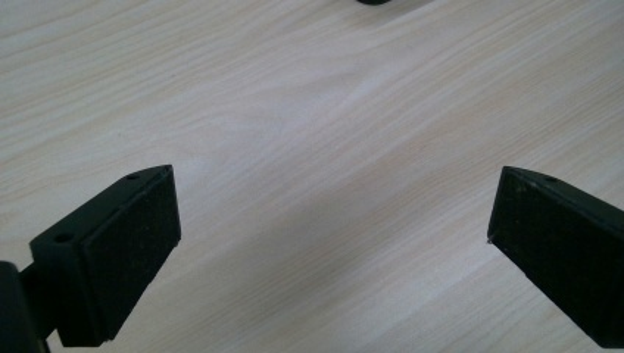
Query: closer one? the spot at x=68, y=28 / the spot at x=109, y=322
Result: The spot at x=109, y=322
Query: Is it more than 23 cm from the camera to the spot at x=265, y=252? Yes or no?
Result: No
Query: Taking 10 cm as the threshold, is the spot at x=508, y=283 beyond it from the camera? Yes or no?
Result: Yes
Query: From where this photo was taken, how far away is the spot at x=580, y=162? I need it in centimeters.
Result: About 19.3 cm
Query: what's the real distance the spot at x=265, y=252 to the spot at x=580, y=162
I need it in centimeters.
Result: About 19.6 cm
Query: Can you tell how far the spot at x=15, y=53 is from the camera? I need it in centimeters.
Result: About 19.4 cm
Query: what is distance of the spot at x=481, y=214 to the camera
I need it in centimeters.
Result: About 18.2 cm
